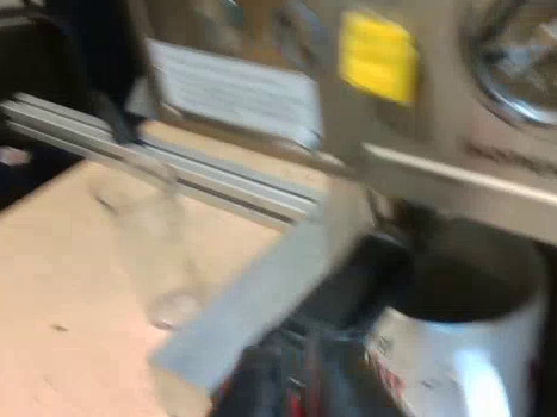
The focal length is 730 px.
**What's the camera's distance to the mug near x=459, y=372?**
About 29.2cm.

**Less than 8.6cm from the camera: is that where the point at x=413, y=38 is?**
No.

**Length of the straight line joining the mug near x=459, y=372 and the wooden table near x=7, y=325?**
Around 37.6cm.

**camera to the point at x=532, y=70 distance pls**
Roughly 18.6cm.

